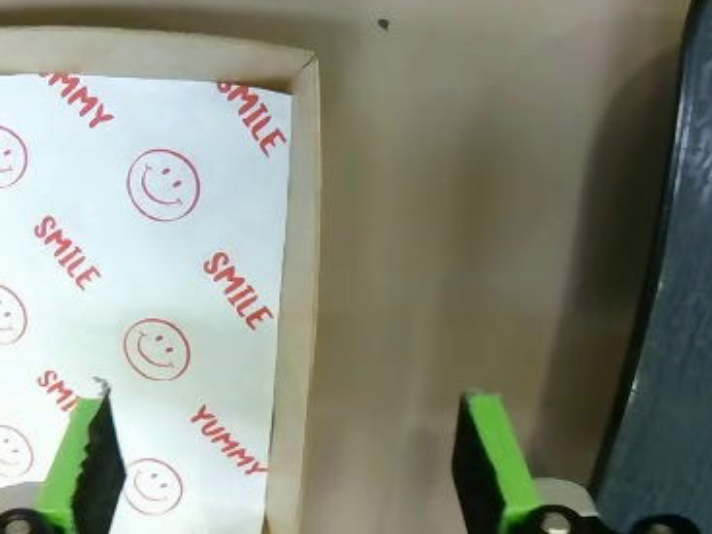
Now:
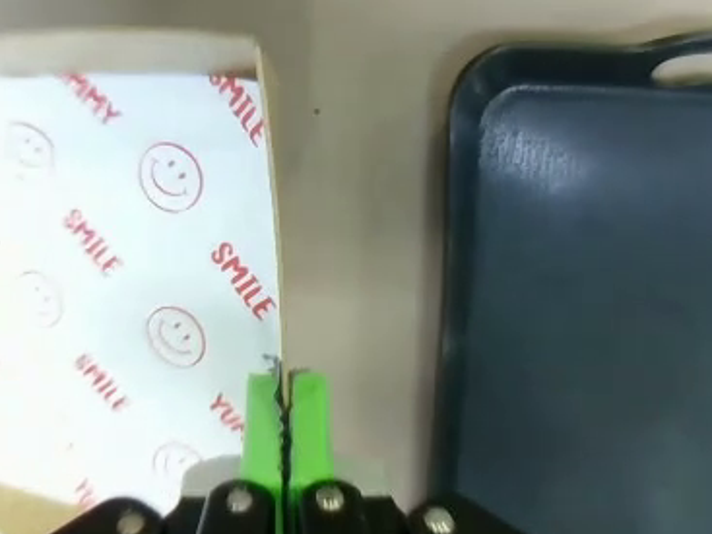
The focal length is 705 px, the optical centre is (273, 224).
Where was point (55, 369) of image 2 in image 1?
moved
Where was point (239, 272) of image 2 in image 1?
moved
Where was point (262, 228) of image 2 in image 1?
moved
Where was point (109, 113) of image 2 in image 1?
moved
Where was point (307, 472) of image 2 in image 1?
on the gripper
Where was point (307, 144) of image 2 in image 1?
[367, 87]
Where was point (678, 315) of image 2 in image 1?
out of view
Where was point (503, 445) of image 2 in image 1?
out of view
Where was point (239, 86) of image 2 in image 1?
moved
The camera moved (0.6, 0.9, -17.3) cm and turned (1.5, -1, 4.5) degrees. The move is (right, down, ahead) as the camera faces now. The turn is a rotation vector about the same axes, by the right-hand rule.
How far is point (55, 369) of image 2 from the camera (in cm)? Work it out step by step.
Match in image 1: it moved, so can't triangulate
Estimated depth ~ 18.4 cm
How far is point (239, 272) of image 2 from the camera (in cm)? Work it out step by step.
Match in image 1: it moved, so can't triangulate
Estimated depth ~ 16.6 cm
